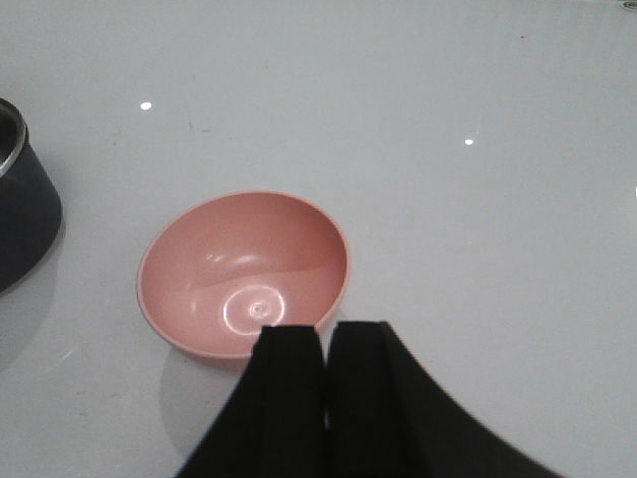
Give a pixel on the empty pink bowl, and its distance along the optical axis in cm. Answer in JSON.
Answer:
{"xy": [247, 273], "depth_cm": 36.9}

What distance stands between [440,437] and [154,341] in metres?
0.311

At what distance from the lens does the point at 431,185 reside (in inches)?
17.70

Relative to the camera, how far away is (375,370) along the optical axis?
94 millimetres

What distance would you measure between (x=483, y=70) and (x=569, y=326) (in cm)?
34.0

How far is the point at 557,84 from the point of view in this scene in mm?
550

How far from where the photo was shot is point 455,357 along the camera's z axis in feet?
1.105

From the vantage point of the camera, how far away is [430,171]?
0.463 metres

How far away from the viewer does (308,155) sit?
48.5cm

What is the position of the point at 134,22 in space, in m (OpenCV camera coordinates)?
(-0.257, -0.302, 0.694)

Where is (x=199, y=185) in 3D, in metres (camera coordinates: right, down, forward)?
(-0.110, -0.050, 0.461)

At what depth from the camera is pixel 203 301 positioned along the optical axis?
353mm

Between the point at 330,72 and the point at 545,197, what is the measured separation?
28.5cm

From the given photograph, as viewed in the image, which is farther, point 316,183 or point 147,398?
point 316,183

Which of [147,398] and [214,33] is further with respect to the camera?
[214,33]

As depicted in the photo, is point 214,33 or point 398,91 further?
point 214,33

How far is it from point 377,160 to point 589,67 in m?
0.296

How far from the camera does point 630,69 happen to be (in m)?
0.565
